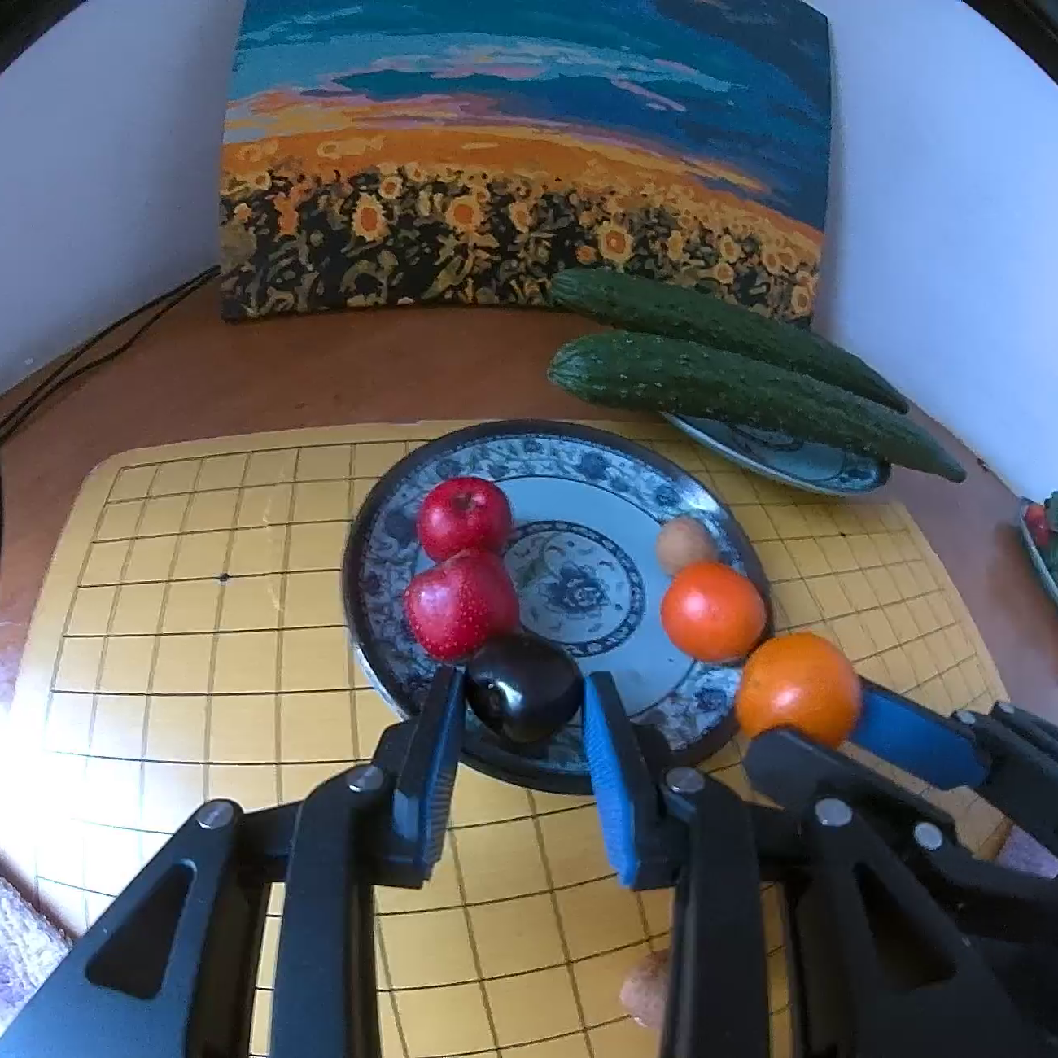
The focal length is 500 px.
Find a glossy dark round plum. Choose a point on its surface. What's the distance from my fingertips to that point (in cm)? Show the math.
Where the fingertips would meet: at (518, 685), depth ≈ 13.1 cm
Glossy dark round plum: at (522, 684), depth ≈ 11.2 cm
Forward = object depth - fingertip depth = 11.2 - 13.1 = -1.9 cm
Right of the fingertips ≈ 0.1 cm
Down from the fingertips ≈ -0.5 cm
Straight-line distance = √(forward² + right² + down²) = √((-1.9)² + 0.1² + (-0.5)²) = 2.0 cm
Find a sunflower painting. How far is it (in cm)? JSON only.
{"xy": [409, 152], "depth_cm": 23.8}
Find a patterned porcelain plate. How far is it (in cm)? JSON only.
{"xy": [590, 497], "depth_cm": 19.9}
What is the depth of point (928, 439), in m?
0.216
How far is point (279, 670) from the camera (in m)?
0.140
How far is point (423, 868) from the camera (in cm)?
6.7
